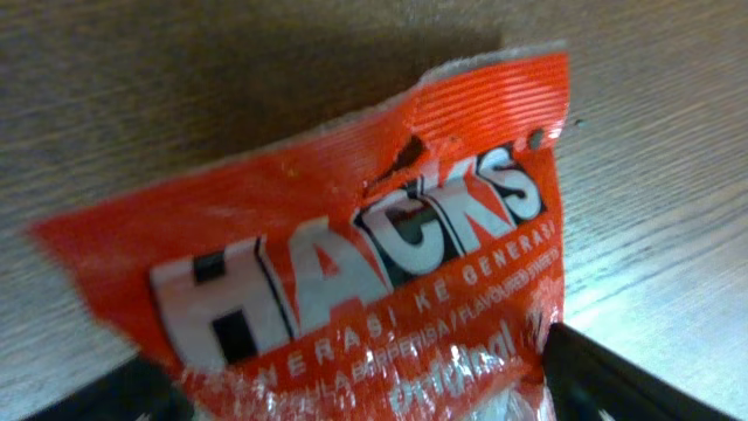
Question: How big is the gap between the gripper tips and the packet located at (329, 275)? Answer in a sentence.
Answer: Measured at the fingertips, my distance to the packet located at (329, 275) is 3.4 cm.

